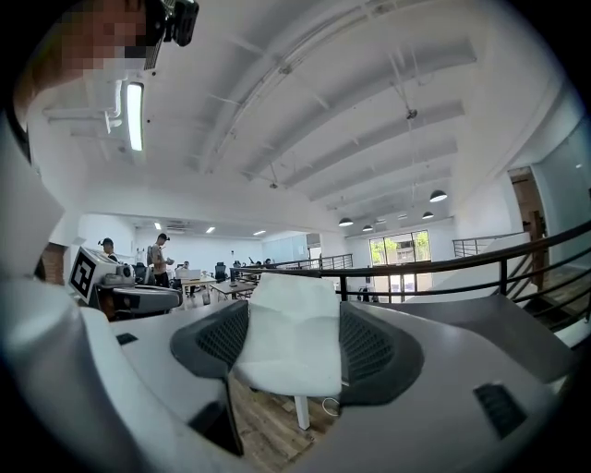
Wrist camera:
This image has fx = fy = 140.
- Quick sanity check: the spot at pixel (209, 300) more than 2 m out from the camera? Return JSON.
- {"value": true}
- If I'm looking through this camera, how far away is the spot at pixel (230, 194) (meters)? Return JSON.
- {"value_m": 3.71}
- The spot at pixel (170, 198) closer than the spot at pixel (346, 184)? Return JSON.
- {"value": true}
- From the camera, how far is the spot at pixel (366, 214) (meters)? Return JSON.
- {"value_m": 7.07}
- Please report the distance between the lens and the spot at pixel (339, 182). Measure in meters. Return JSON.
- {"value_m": 5.12}
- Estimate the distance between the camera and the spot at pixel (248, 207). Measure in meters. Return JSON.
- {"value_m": 4.07}
